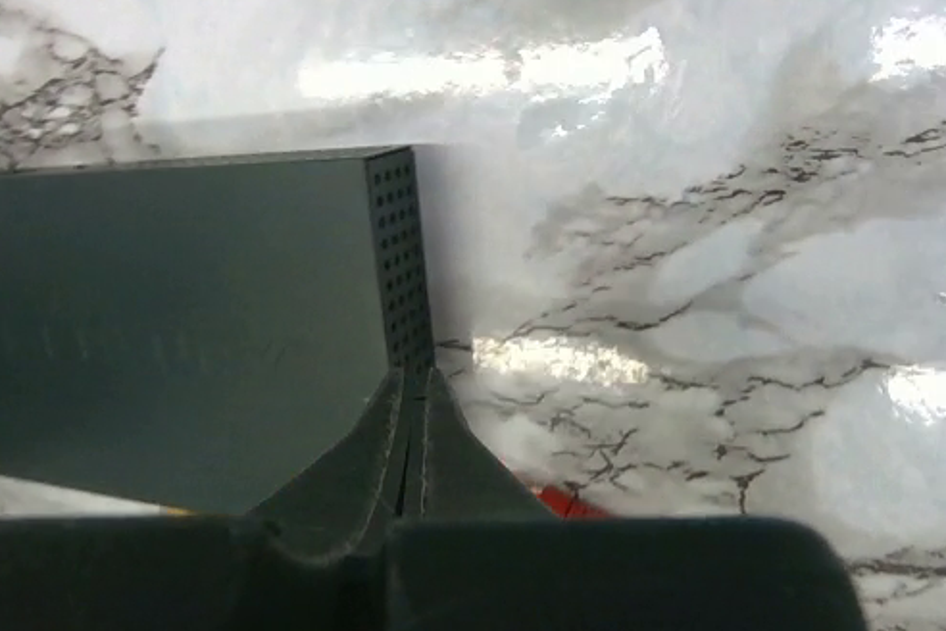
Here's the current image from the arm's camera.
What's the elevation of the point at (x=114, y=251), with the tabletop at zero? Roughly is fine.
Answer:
Measured up from the tabletop, the point at (x=114, y=251) is at 3cm.
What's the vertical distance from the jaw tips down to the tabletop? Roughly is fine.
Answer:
The tool tip's height over the tabletop is 5cm.
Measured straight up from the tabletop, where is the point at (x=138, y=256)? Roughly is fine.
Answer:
Relative to the tabletop, the height of the point at (x=138, y=256) is 3cm.
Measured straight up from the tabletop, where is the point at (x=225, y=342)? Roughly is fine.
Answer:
The point at (x=225, y=342) is 3cm above the tabletop.
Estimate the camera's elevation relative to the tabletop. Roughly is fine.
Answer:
The lens's height over the tabletop is 17cm.
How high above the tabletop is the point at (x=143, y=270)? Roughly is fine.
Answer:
The point at (x=143, y=270) is 3cm above the tabletop.
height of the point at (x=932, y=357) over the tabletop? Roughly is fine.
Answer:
Measured up from the tabletop, the point at (x=932, y=357) is at 0cm.
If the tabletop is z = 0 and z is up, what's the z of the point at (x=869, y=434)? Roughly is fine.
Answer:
The point at (x=869, y=434) is 0cm above the tabletop.
